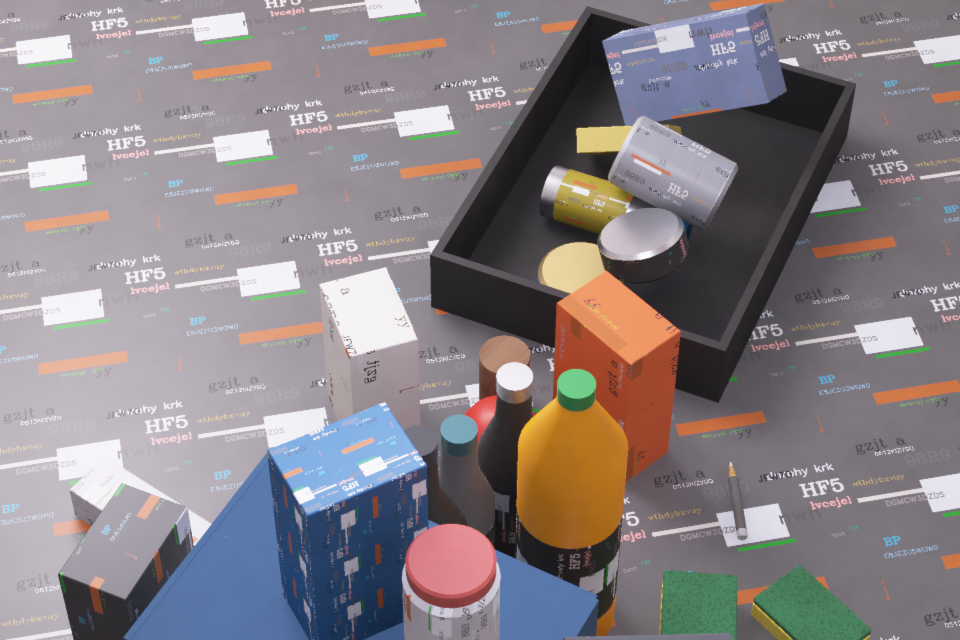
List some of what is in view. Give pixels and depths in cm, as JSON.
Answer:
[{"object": "can", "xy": [643, 245], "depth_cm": 212.1}]

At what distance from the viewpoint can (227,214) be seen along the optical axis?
2.272 metres

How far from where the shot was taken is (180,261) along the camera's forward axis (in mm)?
2228

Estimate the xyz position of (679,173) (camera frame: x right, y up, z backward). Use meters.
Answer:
(0.193, 0.142, -2.152)

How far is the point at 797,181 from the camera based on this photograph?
90.64 inches

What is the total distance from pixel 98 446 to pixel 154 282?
210 millimetres

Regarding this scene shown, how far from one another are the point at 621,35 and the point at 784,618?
647 millimetres

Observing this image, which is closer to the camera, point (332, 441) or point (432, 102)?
point (332, 441)

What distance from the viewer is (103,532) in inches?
70.44

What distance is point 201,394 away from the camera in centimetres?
211.3

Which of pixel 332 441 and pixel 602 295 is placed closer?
pixel 332 441

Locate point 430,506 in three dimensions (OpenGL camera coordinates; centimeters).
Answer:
(-3.9, -14.5, -173.2)

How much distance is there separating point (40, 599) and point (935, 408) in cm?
84.7

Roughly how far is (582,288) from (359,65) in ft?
1.840

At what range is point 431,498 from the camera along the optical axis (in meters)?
1.726

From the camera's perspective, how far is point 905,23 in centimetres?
247.2

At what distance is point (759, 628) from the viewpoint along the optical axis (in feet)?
6.362

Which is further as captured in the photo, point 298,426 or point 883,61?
point 883,61
